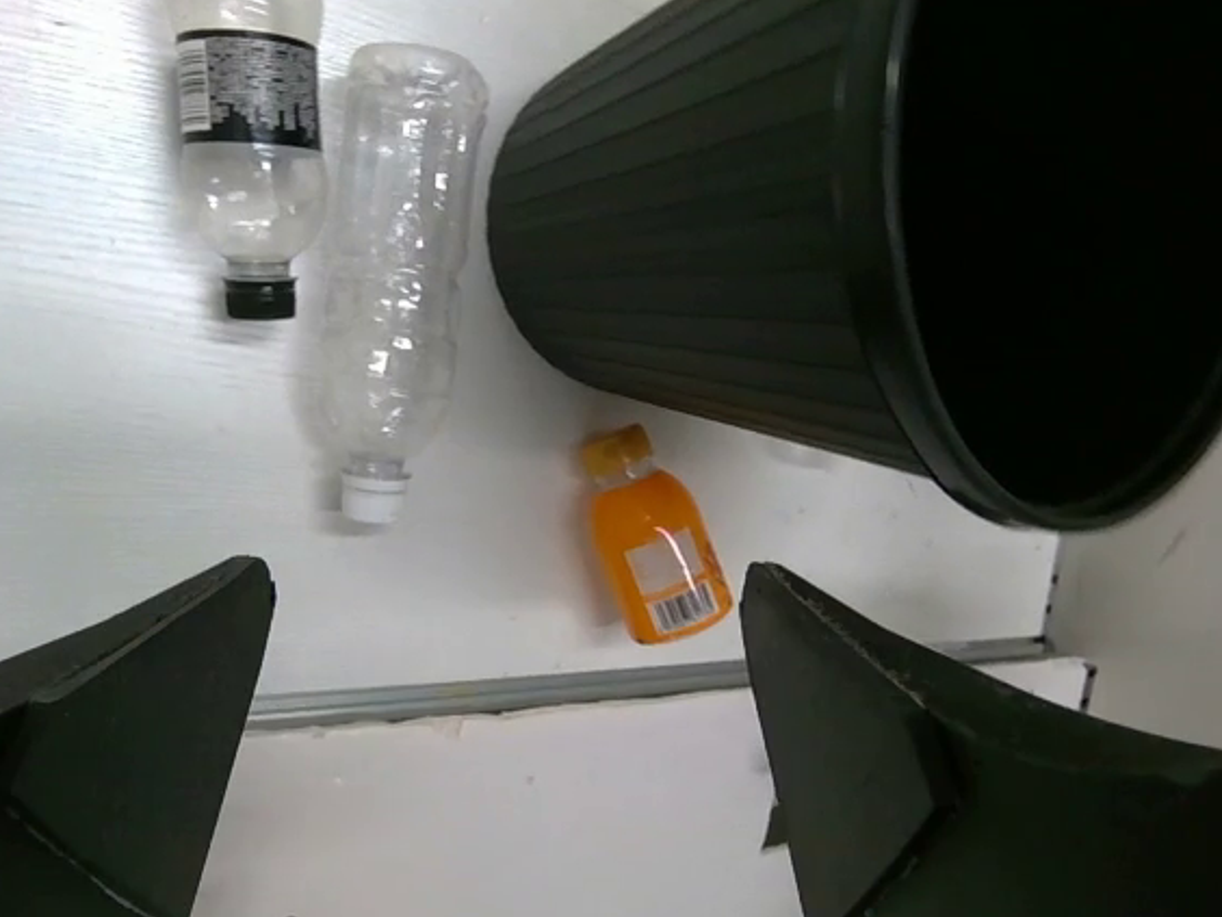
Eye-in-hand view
Measured across, the black label comes to 5 centimeters.
In camera coordinates, the orange bottle has a depth of 46 centimeters.
Seen from the camera, the black label lies at a depth of 33 centimeters.
